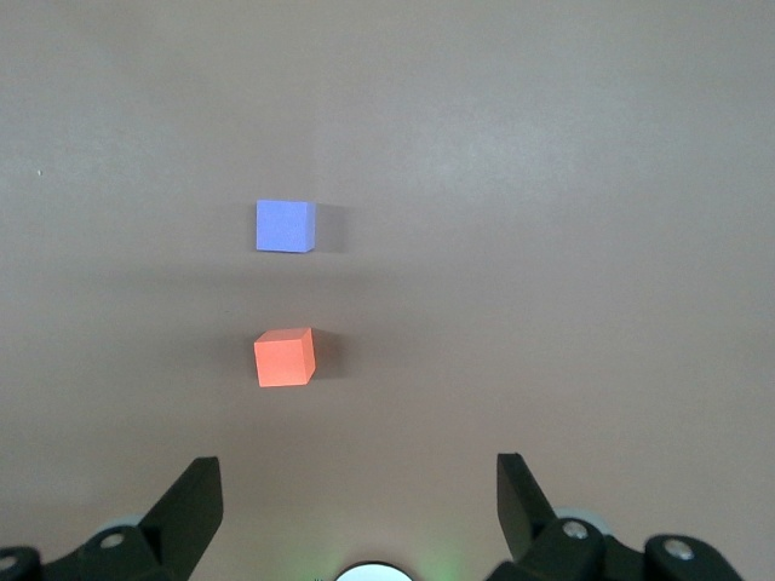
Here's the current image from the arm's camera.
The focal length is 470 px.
- In the camera image, which side of the orange block @ (285,356) is the hand on: right or left?
= right
- In the image, does the orange block @ (285,356) appear up or down from the purple block @ (285,225)?
= down
- Moving the gripper 300 millimetres ahead, are its fingertips left short of the purple block @ (285,225)?
= Yes
- Sideways direction to move the gripper toward the purple block @ (285,225)?
= left
- After the gripper moves 770 millimetres in its pointing direction, are the fingertips beyond the point level with the orange block @ (285,356)?
= Yes
